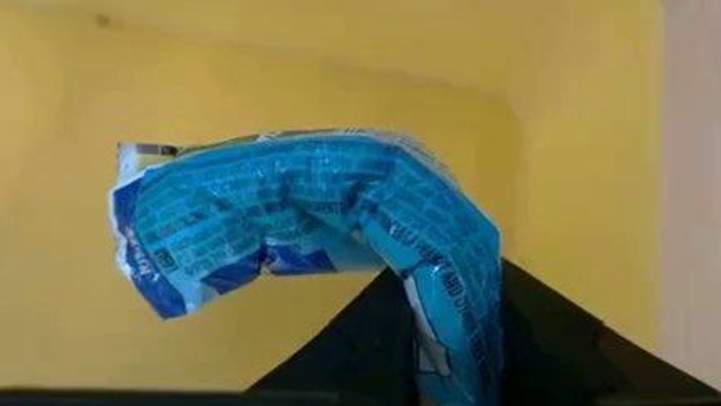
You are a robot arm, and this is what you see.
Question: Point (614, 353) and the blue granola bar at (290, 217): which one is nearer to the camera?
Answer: Point (614, 353).

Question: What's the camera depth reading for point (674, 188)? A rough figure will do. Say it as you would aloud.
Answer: Eighteen centimetres.

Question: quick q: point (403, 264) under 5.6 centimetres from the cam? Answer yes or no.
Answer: No.

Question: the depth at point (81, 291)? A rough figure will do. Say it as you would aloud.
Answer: Sixteen centimetres.

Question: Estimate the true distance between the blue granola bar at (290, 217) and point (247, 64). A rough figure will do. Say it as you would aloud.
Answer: Ten centimetres.

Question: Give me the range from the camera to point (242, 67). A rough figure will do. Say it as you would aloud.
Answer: Eighteen centimetres.

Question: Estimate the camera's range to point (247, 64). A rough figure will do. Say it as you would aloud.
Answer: Eighteen centimetres.

